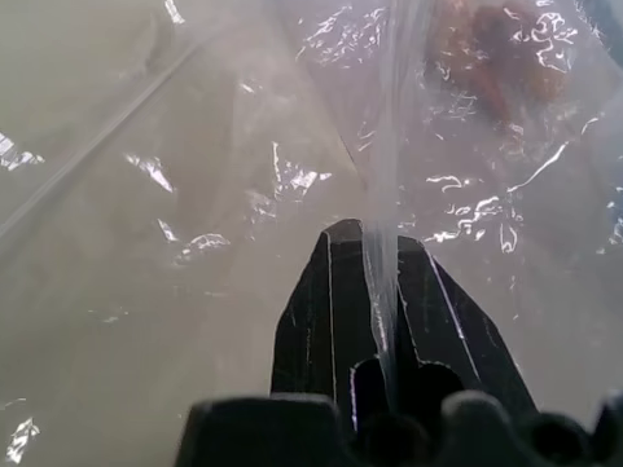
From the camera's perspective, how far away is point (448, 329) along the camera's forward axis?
0.07 m

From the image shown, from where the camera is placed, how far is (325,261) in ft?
0.26

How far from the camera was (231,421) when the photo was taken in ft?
0.19

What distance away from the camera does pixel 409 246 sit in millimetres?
82

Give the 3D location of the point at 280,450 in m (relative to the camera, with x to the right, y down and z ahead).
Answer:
(-0.003, 0.023, 0.054)

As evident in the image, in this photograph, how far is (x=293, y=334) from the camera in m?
0.07

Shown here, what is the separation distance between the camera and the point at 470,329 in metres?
0.07

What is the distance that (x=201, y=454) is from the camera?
2.11 inches

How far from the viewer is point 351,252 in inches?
3.14

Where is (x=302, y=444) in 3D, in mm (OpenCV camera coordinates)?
(-1, 22, 54)

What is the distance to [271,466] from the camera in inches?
2.06
